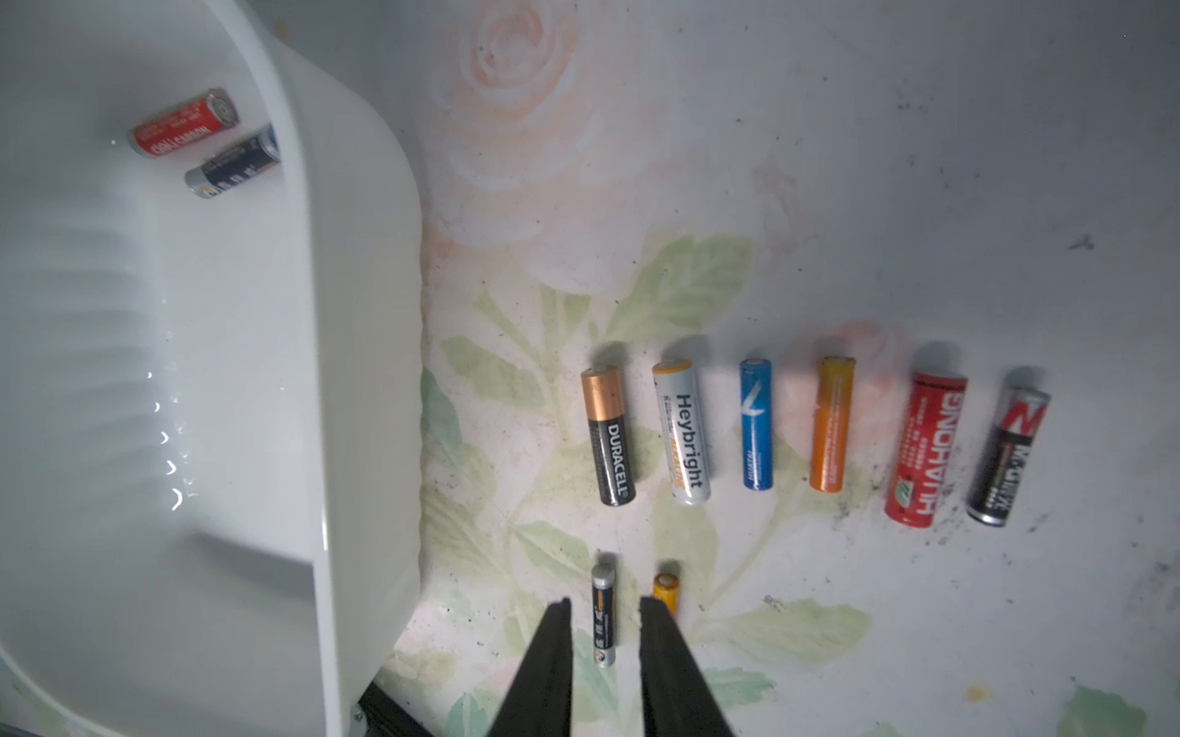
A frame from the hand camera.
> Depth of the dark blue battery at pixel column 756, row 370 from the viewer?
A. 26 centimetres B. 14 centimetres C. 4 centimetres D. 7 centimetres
B.
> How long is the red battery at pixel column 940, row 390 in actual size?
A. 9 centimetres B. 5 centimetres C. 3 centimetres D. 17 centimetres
B.
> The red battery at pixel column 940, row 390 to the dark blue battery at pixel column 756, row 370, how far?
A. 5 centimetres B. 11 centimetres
A.
